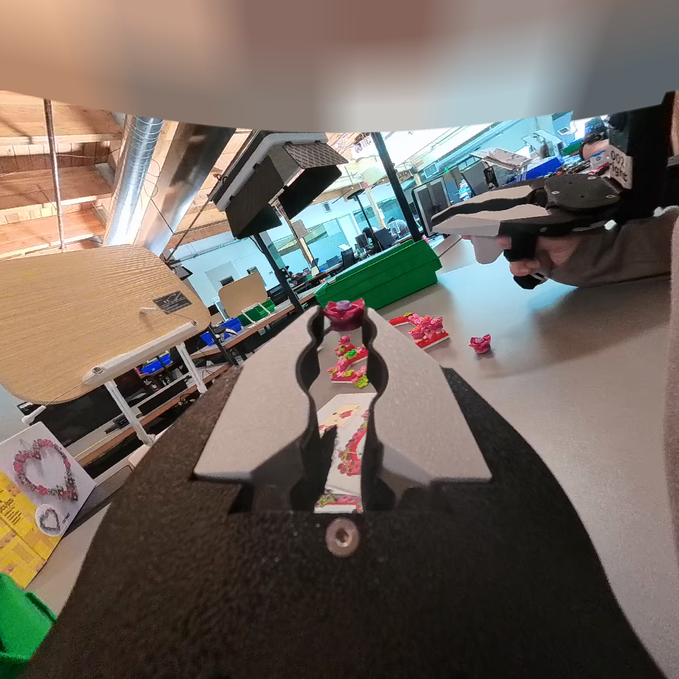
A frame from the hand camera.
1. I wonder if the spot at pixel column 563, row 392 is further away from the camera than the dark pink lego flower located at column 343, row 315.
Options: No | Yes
Yes
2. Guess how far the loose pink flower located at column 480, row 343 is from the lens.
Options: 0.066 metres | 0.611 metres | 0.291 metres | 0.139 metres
0.291 metres
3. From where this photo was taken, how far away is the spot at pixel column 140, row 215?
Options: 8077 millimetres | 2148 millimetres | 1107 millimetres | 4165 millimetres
4165 millimetres
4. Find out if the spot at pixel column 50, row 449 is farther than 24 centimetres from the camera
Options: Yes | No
Yes
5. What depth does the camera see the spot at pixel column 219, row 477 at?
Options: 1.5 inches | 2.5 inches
2.5 inches
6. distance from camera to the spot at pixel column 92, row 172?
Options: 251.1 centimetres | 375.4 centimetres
375.4 centimetres
